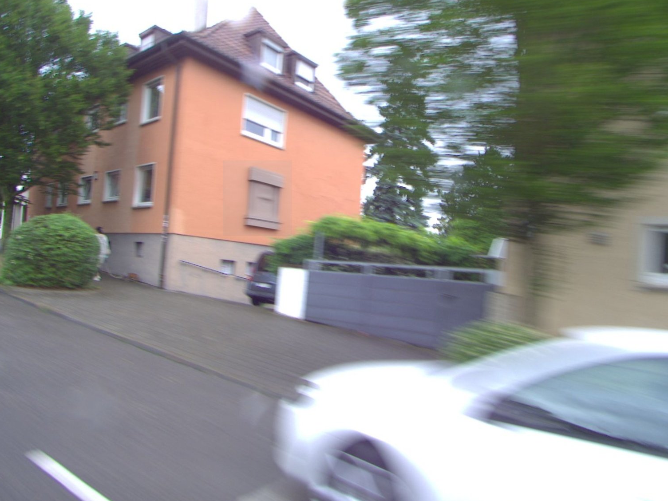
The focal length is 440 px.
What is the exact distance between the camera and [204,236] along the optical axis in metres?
15.0

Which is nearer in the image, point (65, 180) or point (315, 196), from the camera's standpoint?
point (65, 180)

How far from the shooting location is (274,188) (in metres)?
17.4

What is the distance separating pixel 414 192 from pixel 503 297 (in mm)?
4497

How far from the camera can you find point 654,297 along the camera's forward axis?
6.91 meters

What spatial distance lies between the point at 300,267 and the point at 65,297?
5633 mm

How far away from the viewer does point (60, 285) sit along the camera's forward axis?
11.4 meters

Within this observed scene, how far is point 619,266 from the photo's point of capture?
23.7 feet

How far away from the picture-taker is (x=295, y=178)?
18.2 m

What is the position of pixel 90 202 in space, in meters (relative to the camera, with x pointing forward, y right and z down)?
(18.79, -10.26, -1.92)

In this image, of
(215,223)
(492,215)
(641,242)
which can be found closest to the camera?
(492,215)

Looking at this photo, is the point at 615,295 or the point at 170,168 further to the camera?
the point at 170,168

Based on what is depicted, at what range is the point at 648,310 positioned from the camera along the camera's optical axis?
6.94 meters

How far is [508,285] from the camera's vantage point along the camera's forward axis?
808cm

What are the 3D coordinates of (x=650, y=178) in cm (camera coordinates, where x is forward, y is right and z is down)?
(398, 291, -64)

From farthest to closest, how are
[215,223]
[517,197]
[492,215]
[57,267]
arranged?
[215,223] > [57,267] > [492,215] > [517,197]

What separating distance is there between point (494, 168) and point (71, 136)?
12.6 metres

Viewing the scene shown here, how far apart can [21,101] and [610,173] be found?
14.6 m

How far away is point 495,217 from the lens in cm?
509

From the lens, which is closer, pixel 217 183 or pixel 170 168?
pixel 170 168

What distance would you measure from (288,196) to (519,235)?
1375cm

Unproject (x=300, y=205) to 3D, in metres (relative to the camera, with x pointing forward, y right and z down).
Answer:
(18.38, -1.40, -1.78)

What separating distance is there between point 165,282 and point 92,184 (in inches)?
281
